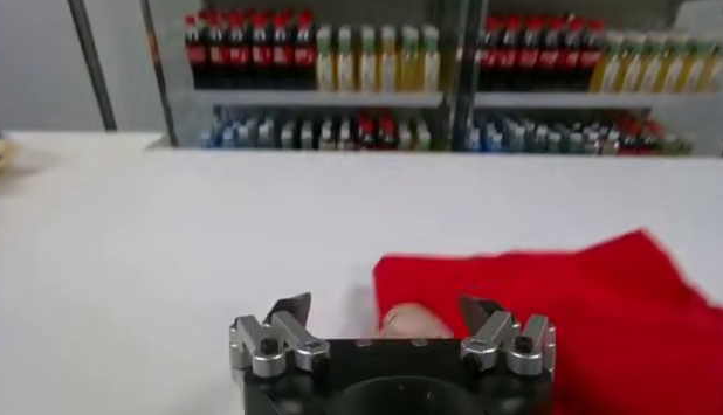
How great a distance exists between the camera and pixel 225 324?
287 millimetres

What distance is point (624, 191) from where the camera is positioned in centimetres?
50.5

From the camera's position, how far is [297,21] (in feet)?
4.006

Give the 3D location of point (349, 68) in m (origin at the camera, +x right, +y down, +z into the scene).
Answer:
(-0.041, -0.459, 1.269)

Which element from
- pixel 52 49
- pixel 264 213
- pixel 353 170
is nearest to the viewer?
pixel 264 213

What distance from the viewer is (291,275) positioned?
337 mm

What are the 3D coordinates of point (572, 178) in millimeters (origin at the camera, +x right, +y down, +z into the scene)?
(298, -41, 538)

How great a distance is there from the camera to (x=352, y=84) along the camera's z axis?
4.249 ft

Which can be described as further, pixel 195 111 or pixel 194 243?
pixel 195 111

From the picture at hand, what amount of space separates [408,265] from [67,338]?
26.4 centimetres

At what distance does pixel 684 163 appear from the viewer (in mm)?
584

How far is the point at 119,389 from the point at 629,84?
5.296 feet

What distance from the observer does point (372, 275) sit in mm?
331

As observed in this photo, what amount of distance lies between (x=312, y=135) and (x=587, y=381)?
127.5cm

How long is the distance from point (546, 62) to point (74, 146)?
1.333 metres

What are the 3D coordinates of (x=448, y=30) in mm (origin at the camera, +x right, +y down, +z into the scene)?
(277, -562, 1217)

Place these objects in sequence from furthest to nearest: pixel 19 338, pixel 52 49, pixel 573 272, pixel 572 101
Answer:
pixel 52 49
pixel 572 101
pixel 573 272
pixel 19 338

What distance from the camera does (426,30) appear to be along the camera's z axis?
126.8 cm

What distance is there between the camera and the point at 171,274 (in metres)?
0.335

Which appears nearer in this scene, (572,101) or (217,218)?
(217,218)

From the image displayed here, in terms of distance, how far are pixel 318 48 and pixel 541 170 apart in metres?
0.917

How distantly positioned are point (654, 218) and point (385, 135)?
99.8 cm
